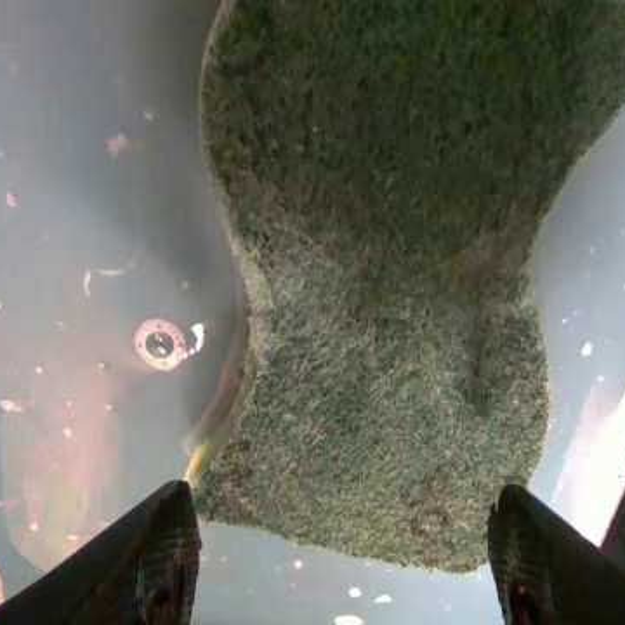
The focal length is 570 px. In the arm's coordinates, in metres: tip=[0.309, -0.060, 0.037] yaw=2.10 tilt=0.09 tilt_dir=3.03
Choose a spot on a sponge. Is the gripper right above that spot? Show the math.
Sponge: at (393, 278)
Spot straight below the gripper: (334, 436)
Offset right in the picture ~ 0.011 m
Offset up in the picture ~ 0.034 m
Picture right, in the arm's axes = (cos(yaw), sin(yaw)) = (cos(2.10), sin(2.10)) = (-0.505, 0.863)
Picture up, in the arm's axes = (-sin(yaw), cos(yaw)) = (-0.863, -0.505)
Move = offset right * picture right + offset up * picture up = 0.011 * (-0.505, 0.863) + 0.034 * (-0.863, -0.505) = (-0.035, -0.008) m
New position = tip + move = (0.309, -0.060) + (-0.035, -0.008) = (0.274, -0.068) m
Distance to move = sqrt((-0.035)**2 + (-0.008)**2) = 0.036 m
Lined up (within 0.02 m)? 0.036 >= 0.02, so no
